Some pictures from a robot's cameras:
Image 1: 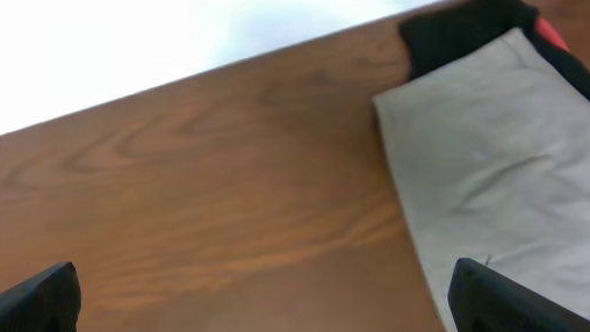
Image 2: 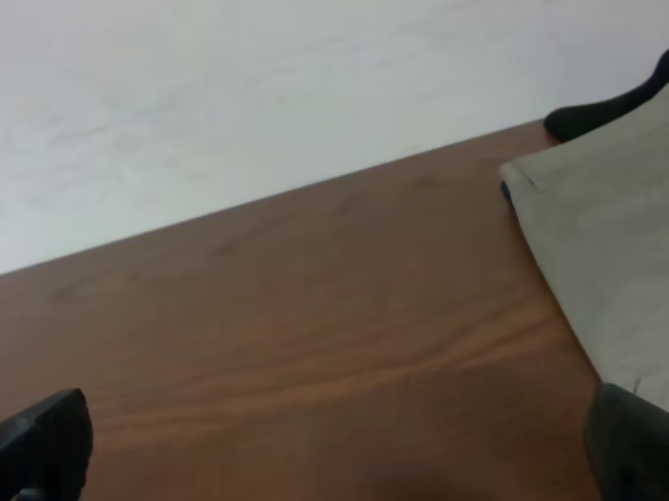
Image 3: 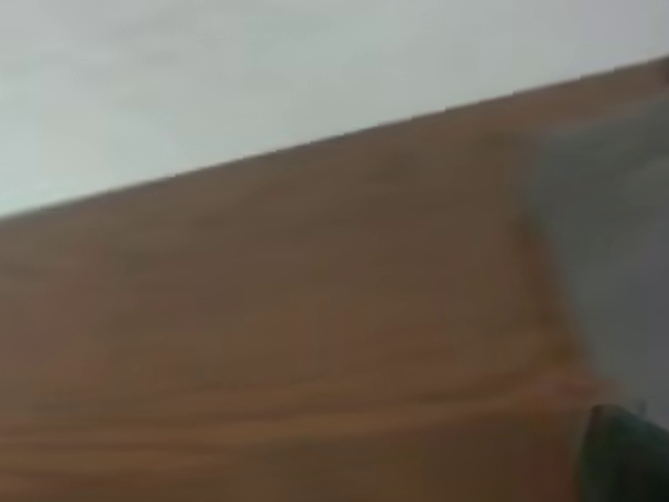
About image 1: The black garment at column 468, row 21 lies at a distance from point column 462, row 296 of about 59.3 centimeters.
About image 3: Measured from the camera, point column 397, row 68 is 58.4 centimeters away.
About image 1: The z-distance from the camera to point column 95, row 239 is 52.9 centimeters.
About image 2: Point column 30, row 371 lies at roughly 44.5 centimeters from the camera.
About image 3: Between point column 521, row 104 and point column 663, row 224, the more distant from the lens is point column 521, row 104.
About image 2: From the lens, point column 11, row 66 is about 53.0 centimeters away.
